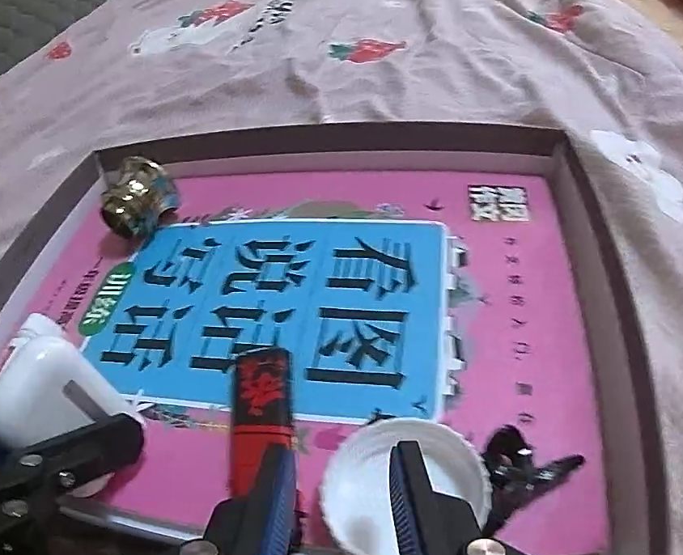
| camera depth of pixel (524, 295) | 206 millimetres |
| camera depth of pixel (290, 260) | 240 millimetres |
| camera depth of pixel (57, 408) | 145 millimetres |
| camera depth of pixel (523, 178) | 266 millimetres |
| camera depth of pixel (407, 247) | 237 millimetres |
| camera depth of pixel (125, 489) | 162 millimetres |
